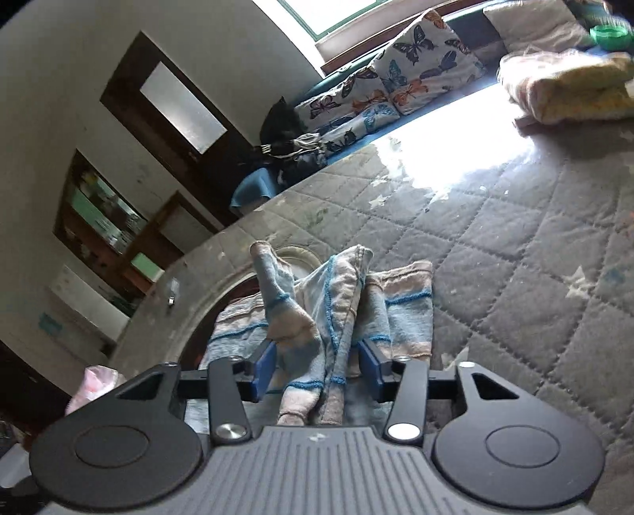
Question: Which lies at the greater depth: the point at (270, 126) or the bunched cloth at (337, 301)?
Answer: The point at (270, 126).

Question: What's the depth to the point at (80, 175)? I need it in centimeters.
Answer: 262.4 cm.

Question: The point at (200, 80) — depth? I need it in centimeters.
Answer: 176.1 cm.

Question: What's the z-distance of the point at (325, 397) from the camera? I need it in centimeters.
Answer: 13.0 cm.

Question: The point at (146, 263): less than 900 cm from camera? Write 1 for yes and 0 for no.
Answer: 1

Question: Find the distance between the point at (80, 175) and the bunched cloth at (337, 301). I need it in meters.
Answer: 4.076 m.

